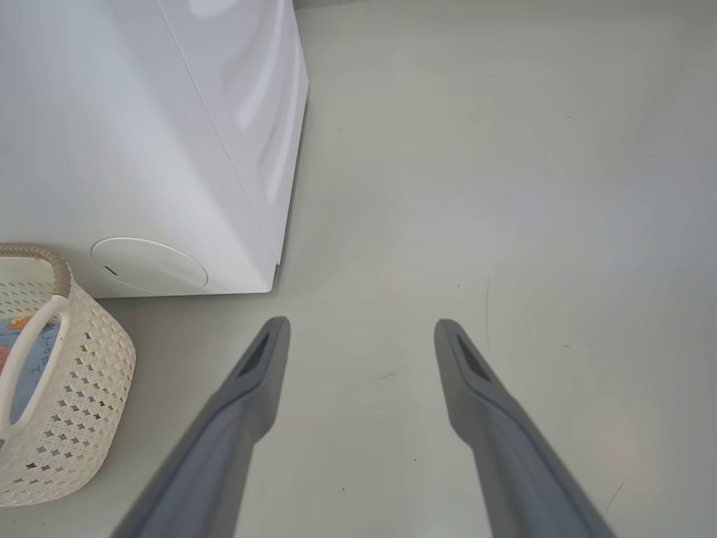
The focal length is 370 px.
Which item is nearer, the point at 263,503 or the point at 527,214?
the point at 263,503

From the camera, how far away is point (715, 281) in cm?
36.9

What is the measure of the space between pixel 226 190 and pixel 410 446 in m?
0.27

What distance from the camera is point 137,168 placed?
9.87 inches

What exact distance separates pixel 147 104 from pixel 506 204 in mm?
391

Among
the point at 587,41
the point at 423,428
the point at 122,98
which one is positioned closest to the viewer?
the point at 122,98

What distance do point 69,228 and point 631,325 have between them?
52.6 centimetres

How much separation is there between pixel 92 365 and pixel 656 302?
1.759 ft

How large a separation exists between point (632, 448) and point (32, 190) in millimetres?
522

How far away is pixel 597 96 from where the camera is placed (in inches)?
21.26

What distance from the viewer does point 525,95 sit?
557 mm

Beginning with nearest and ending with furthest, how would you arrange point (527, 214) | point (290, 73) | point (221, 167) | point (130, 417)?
point (221, 167) → point (130, 417) → point (527, 214) → point (290, 73)

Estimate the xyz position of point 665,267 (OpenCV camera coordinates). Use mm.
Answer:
(322, -1, 383)

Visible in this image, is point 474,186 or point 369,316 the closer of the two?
point 369,316

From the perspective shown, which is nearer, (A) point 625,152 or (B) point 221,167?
(B) point 221,167

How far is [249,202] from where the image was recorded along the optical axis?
0.34 m

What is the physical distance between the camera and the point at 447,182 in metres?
0.48

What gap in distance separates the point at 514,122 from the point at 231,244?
437 mm

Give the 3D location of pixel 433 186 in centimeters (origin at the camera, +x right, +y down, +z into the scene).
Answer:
(9.8, -10.8, 48.1)

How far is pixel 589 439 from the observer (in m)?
0.31

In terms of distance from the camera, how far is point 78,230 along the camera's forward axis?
31.0 centimetres

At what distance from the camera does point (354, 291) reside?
41.1 cm

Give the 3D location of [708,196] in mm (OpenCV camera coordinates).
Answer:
(412, -85, 424)
